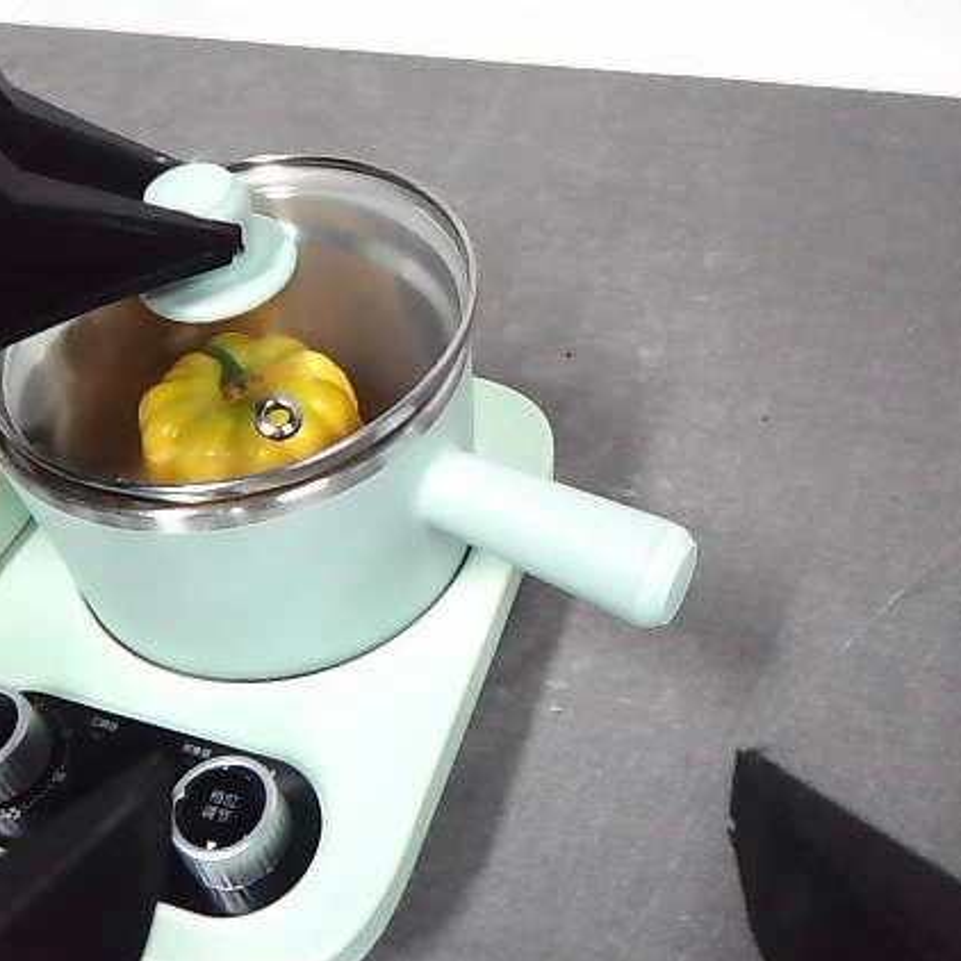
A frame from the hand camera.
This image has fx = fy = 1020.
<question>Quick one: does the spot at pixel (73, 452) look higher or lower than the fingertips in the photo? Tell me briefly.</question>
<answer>In the photo, the spot at pixel (73, 452) appears higher than the fingertips.</answer>
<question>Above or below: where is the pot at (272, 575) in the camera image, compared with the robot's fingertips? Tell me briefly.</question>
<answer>The pot at (272, 575) appears above the robot's fingertips in the camera image.</answer>
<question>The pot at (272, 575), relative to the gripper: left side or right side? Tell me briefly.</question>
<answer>Left.</answer>
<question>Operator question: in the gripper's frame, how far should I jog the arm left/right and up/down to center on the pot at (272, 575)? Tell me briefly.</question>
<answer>Move 5.3 cm left and 4.6 cm down.</answer>
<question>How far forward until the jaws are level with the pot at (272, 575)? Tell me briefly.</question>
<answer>The pot at (272, 575) is 17.5 cm ahead.</answer>
